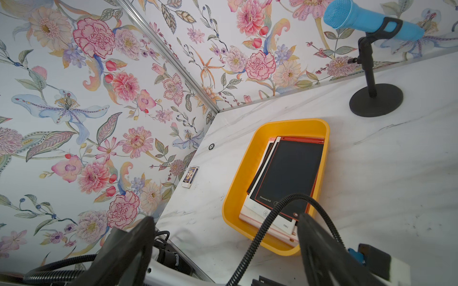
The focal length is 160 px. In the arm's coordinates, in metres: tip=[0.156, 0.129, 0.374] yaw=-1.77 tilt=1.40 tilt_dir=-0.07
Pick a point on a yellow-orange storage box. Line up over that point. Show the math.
Yellow-orange storage box: at (238, 178)
Where the gripper would land: below the picture
Offset right in the picture ≈ -0.165 m
Offset up in the picture ≈ 0.291 m
Picture right, in the arm's axes = (cos(yaw), sin(yaw)) = (cos(-1.77), sin(-1.77)) = (-0.198, -0.980)
Picture up, in the arm's axes = (-sin(yaw), cos(yaw)) = (0.980, -0.198)
Move = offset right × picture right + offset up × picture up = -0.165 × (-0.198, -0.980) + 0.291 × (0.980, -0.198) = (0.318, 0.104) m
Goal = tip + move = (0.156, 0.129) + (0.318, 0.104) = (0.474, 0.233) m
Distance to move = √(0.318² + 0.104²) = 0.335 m
Lined up before the move (within 0.02 m)? 0.335 ≥ 0.02, so no
